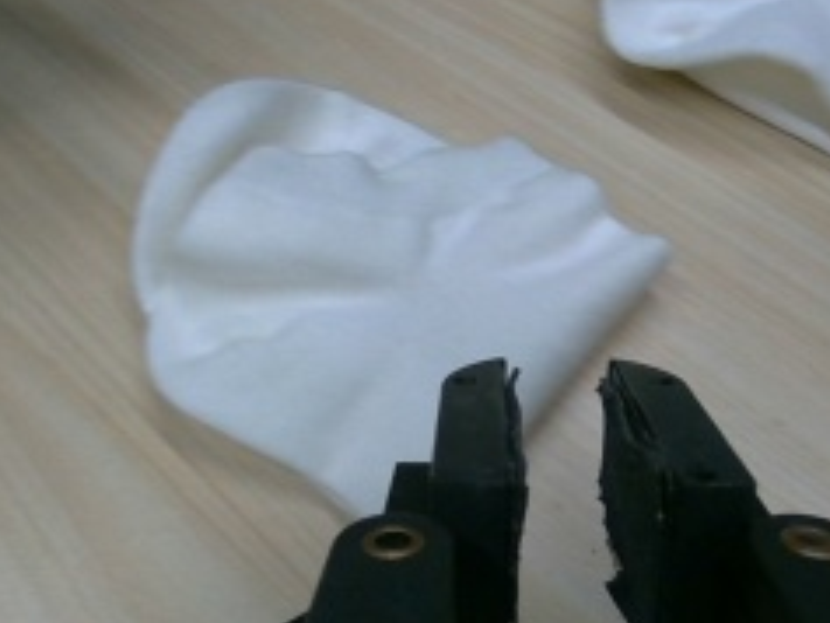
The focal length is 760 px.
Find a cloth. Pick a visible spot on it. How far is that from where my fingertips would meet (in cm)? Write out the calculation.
Where the fingertips would meet: pixel (549, 418), depth: about 11.2 cm
Cloth: pixel (362, 257), depth: about 15.6 cm
Ahead = object depth - fingertip depth = 15.6 - 11.2 = 4.4 cm
Right of the fingertips: about -3.5 cm
Down from the fingertips: about -3.0 cm
Distance = sqrt(ahead^2 + right^2 + down^2) = sqrt(4.4^2 + (-3.5)^2 + (-3.0)^2) = 6.4 cm
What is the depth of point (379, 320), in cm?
15.3
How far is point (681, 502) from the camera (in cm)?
7.2
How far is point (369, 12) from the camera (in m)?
0.21
